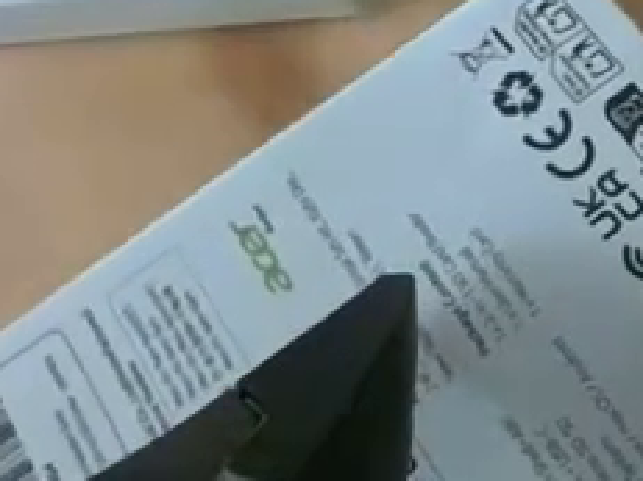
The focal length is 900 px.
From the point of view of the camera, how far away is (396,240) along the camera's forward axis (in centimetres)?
11.6

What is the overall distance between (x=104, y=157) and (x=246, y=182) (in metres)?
0.033

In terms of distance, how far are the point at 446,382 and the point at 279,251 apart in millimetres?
28

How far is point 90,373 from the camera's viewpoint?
0.411ft

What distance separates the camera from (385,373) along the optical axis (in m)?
0.085

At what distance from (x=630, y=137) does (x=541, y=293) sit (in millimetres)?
23

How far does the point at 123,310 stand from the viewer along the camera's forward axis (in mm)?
126

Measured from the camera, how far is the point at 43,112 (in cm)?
15.4

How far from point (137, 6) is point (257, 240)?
0.147 ft

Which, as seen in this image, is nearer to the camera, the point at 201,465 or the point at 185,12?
the point at 201,465

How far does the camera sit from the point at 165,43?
0.150 metres

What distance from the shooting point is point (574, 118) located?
4.40 inches

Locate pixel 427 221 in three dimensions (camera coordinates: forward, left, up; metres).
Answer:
(0.115, -0.014, 0.003)

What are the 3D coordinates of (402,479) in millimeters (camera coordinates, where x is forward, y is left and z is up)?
(97, -9, -25)

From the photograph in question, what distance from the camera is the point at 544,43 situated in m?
0.116

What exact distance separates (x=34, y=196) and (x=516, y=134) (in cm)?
7.8

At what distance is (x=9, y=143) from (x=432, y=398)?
0.084 m

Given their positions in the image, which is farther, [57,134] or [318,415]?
[57,134]

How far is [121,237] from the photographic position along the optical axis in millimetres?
144

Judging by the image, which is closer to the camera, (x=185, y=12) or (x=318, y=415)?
(x=318, y=415)

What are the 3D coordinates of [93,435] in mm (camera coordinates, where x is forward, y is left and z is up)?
(123, 28, -24)
